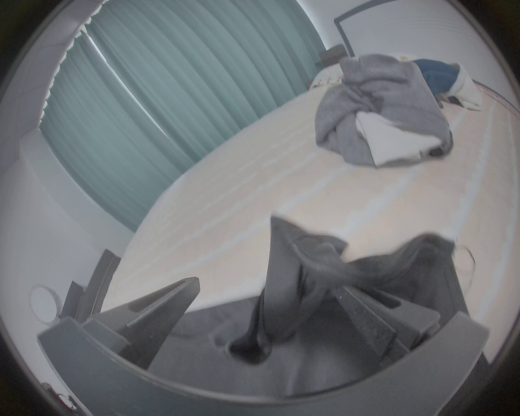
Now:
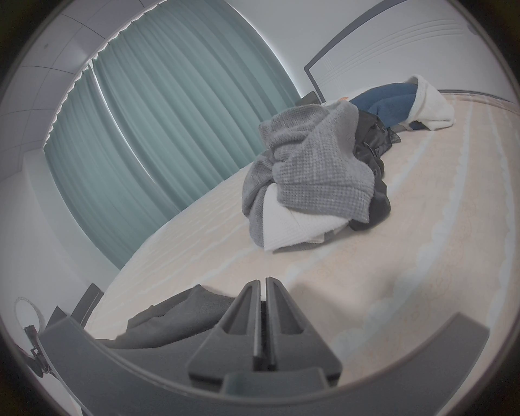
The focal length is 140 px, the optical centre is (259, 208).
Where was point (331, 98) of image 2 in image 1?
[361, 55]
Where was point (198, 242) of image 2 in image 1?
[256, 175]
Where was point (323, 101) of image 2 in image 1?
[352, 56]
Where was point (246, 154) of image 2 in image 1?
[266, 104]
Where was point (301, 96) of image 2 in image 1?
[327, 47]
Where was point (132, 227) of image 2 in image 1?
[143, 185]
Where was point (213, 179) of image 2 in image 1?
[230, 130]
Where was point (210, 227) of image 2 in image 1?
[265, 161]
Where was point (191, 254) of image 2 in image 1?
[252, 186]
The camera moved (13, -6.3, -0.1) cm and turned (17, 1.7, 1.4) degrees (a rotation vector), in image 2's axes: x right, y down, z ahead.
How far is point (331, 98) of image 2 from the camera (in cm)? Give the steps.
Same point in image 1: (361, 55)
Lens distortion: too large to triangulate
Depth ≈ 82.8 cm
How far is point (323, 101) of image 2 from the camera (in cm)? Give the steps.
Same point in image 1: (352, 56)
Lens distortion: too large to triangulate
Depth ≈ 92.1 cm
